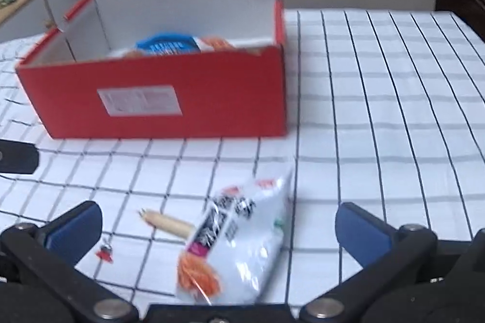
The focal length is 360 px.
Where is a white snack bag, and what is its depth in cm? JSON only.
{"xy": [243, 246], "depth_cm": 23.9}
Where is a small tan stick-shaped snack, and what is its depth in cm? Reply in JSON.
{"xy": [168, 221], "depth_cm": 28.8}
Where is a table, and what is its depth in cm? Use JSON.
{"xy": [422, 101], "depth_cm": 36.0}
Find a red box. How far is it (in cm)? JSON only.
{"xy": [161, 101], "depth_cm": 33.7}
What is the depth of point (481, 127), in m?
0.313
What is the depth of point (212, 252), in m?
0.234
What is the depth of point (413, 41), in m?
0.453
